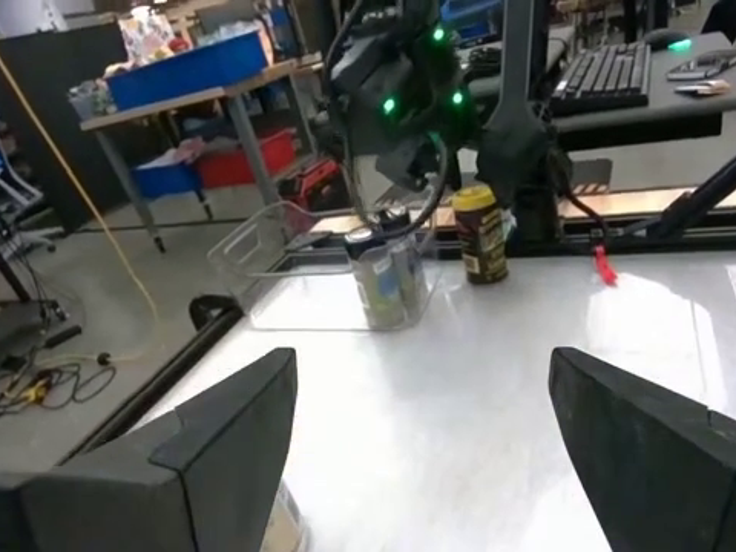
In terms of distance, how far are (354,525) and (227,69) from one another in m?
2.750

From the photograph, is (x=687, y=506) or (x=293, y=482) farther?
(x=293, y=482)

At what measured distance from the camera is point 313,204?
3079mm

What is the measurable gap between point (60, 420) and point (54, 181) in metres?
2.748

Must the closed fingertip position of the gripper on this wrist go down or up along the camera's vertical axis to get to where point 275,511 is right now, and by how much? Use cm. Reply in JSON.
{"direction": "down", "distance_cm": 12.9}

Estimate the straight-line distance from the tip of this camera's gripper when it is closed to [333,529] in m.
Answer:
0.287

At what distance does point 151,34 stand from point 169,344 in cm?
201.7

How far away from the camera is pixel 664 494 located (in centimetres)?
6.8

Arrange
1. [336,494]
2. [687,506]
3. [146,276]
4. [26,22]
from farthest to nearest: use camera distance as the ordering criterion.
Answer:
[26,22]
[146,276]
[336,494]
[687,506]

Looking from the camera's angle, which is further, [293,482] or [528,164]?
[528,164]

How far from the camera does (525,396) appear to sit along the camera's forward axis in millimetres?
410

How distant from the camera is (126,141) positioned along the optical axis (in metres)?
3.480

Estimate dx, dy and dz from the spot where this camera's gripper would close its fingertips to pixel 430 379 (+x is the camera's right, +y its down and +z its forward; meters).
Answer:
(0.045, 0.076, 0.351)

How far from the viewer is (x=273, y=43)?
302.7 cm

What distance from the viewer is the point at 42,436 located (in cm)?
207.4

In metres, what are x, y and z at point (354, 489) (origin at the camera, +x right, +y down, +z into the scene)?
(-0.010, 0.161, 0.372)

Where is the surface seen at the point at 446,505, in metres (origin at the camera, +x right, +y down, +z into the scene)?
(0.055, 0.158, 0.339)

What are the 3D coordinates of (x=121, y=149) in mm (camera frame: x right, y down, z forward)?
(-1702, -876, 3469)

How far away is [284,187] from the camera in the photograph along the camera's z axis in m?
3.126

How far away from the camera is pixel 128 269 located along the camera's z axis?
3.541 m

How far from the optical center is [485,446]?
374mm

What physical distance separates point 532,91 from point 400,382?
33.4 centimetres

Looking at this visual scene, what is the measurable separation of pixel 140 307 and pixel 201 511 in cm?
315.4

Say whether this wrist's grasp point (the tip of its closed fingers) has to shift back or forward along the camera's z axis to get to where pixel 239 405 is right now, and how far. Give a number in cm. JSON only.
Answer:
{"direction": "back", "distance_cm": 3.2}

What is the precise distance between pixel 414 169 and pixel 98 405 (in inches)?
86.40

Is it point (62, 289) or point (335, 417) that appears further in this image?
point (62, 289)

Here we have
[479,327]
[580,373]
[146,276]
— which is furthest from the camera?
[146,276]
